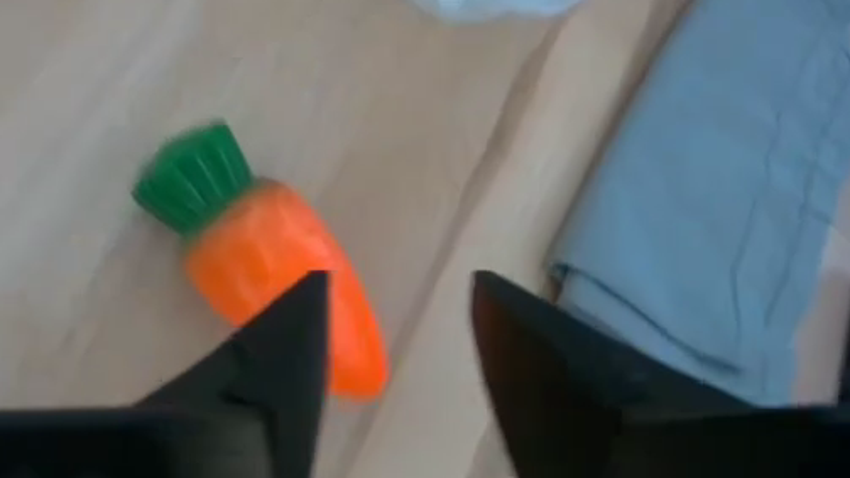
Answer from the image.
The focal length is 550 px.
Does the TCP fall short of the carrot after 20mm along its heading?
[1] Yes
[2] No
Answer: [1]
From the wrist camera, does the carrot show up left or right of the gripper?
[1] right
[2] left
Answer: [2]
